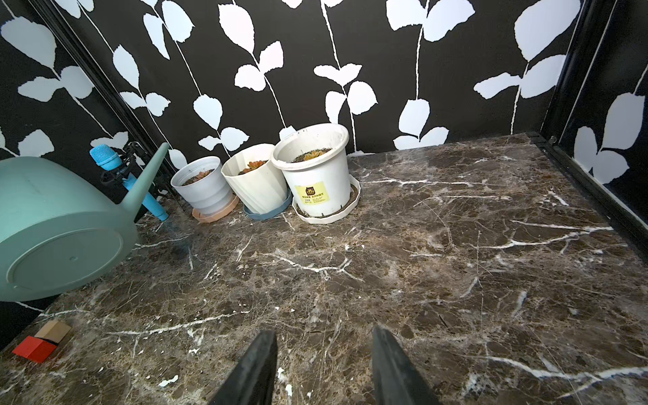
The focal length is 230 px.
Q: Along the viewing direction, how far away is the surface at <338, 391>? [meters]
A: Roughly 0.277 m.
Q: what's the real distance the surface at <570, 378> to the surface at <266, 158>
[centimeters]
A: I'd say 60.9 cm.
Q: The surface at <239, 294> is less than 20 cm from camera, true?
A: no
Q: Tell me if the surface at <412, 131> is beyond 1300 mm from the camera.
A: no
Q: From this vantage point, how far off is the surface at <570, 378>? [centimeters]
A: Approximately 23.4 cm.
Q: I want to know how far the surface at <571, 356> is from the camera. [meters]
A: 0.245 m from the camera.
